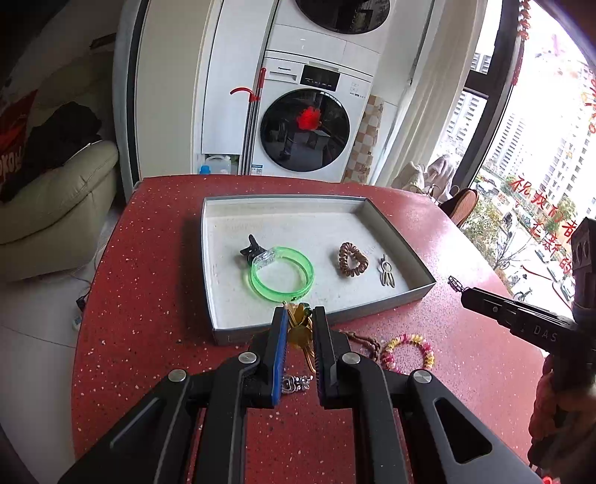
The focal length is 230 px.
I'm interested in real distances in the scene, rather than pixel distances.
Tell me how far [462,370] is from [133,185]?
1.26m

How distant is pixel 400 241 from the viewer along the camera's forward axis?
348mm

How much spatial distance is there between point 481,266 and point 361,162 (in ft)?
3.75

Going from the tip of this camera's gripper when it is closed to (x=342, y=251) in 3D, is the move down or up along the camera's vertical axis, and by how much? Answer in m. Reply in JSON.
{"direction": "up", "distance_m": 0.039}

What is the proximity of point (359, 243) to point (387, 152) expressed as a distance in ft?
4.42

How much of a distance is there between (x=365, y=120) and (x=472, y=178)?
72.2cm

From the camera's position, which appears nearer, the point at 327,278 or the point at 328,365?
the point at 328,365

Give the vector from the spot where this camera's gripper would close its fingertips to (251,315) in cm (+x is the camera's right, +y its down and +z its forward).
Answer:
(-5.1, 3.0, 10.3)

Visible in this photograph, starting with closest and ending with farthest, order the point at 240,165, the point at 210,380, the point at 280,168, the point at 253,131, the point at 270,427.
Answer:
the point at 210,380, the point at 270,427, the point at 253,131, the point at 240,165, the point at 280,168

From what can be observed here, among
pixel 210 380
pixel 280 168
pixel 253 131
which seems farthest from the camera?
pixel 280 168

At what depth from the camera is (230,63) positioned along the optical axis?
0.79 m

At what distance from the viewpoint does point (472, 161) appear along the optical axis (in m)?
0.91

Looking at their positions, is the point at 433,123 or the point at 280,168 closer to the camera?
the point at 433,123

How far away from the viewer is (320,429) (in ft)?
0.54

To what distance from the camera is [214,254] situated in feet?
0.93

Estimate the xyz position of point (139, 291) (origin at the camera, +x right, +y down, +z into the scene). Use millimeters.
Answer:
(-191, 43, 220)

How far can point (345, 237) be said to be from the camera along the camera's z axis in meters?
0.37

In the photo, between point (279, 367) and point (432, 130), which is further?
point (432, 130)

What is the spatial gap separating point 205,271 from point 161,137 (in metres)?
0.84

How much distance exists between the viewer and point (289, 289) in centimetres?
26.7

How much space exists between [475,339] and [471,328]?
21 mm

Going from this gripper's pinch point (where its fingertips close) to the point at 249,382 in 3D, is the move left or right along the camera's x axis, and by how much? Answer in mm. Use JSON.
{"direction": "left", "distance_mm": 17}

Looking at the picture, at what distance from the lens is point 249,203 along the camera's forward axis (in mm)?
342

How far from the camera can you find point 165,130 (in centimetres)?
70.2

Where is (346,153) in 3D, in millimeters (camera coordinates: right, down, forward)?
(279, -611, 1275)

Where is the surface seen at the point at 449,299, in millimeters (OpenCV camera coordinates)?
(245, 74, 318)

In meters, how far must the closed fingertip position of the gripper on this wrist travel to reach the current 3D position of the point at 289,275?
0.15
